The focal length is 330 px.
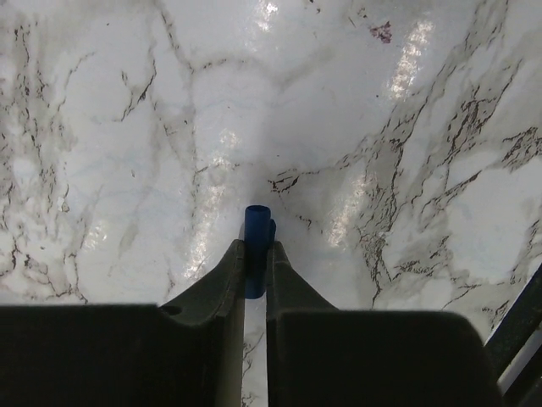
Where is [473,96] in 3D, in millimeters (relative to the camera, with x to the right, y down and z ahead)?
(79, -44, 129)

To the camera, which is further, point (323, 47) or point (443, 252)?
point (443, 252)

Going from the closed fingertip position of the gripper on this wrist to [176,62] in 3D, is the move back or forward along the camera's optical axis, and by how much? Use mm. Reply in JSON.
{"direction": "back", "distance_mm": 18}

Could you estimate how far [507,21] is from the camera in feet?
0.40

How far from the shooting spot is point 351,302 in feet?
0.52

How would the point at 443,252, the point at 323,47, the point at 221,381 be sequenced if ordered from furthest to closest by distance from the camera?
the point at 443,252
the point at 323,47
the point at 221,381

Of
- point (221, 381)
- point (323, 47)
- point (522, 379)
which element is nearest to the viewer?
point (221, 381)

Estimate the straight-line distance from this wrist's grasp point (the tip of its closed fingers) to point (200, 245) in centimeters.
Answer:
2.8

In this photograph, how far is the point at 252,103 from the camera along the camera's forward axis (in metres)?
0.13

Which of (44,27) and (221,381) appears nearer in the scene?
(221,381)

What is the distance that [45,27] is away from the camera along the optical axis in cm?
12.9

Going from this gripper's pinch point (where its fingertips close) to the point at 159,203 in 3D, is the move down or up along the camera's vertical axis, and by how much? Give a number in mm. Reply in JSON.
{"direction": "up", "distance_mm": 20}

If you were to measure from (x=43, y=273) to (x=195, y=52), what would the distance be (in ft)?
0.43

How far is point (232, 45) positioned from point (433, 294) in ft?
0.46

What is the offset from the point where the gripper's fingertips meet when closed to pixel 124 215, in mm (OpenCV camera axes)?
(-62, -15, 3)

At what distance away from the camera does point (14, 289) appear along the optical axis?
0.17 metres

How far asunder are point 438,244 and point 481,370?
0.424 ft

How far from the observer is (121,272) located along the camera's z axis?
6.33 inches

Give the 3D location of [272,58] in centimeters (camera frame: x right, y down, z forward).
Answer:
(0.0, -5.8, 12.9)

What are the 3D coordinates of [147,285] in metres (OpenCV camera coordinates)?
(-0.062, 0.038, 0.162)

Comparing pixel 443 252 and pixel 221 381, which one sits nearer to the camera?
pixel 221 381

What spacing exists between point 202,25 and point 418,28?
82mm

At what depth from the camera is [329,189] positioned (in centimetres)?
14.3

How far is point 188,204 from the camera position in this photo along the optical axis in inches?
5.85

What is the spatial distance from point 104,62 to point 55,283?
110 mm

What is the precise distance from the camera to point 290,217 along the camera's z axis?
14.8 centimetres

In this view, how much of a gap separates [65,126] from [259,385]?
6.23 inches
